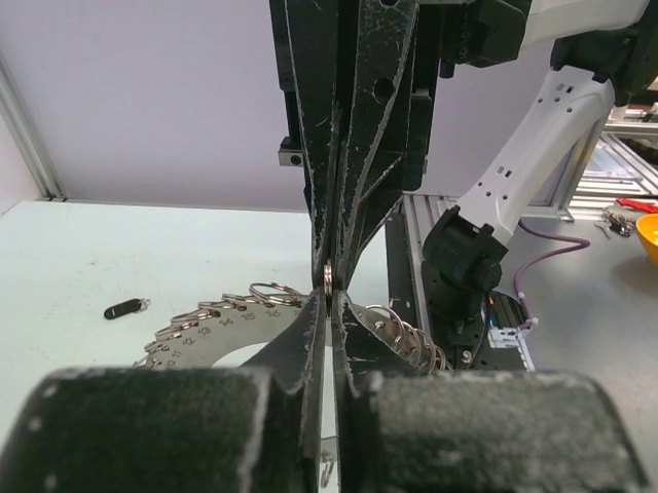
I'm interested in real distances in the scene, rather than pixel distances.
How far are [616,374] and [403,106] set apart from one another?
482mm

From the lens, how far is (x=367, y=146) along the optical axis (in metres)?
0.154

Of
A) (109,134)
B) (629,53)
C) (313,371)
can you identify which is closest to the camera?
(313,371)

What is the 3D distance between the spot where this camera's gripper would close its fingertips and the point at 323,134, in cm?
6.3

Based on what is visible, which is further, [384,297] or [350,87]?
[384,297]

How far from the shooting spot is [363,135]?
0.154 metres

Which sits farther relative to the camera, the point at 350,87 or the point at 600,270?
the point at 600,270

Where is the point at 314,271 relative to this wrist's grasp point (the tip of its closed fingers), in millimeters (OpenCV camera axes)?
(-5, -9, 3)

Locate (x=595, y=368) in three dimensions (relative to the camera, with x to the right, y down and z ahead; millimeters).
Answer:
(320, 144, 484)

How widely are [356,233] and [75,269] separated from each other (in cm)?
60.5

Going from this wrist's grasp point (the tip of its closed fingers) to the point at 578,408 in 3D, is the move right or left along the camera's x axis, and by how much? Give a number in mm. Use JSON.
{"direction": "right", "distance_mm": 22}

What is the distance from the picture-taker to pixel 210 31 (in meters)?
0.644

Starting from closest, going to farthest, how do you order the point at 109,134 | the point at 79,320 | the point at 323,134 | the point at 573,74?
the point at 323,134
the point at 573,74
the point at 79,320
the point at 109,134

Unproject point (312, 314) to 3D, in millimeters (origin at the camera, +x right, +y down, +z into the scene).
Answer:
(-6, 18, 114)

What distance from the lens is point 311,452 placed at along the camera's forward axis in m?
0.063

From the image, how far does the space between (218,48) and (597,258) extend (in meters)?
0.711

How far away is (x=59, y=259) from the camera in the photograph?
2.071ft

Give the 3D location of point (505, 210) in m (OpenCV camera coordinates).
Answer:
(0.187, -0.043, 0.433)

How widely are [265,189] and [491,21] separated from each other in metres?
0.617

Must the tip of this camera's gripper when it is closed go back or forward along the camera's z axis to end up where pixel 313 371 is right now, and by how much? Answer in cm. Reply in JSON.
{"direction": "back", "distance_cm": 7.1}

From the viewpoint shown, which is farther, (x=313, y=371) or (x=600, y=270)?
(x=600, y=270)

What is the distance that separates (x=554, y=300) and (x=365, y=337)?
571 mm

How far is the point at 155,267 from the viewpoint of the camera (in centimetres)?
62.2

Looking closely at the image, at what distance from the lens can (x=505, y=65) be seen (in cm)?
65.1

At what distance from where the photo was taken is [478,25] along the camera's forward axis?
23.7 centimetres

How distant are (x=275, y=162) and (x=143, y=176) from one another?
27.3 cm

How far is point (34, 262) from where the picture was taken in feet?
2.053
